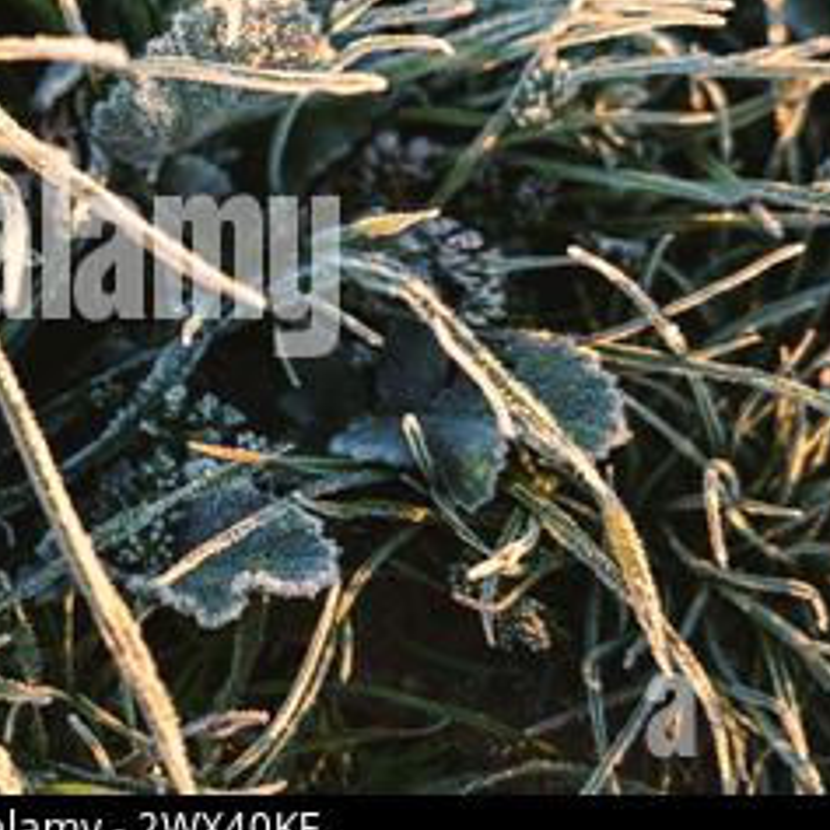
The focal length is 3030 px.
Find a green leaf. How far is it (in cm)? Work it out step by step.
Location: (239, 555)
Edge pixels: (131, 583), (323, 534)
Size in pixels = √((323 − 131)² + (583 − 534)²) = 198 px
True size ≈ 2.9 cm
Distance = focal length × true size / size in pixels = 3030 × 2.9 / 198 = 44.4 cm
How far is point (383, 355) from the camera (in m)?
0.47
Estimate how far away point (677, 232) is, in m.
0.48
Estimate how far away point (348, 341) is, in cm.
47.2
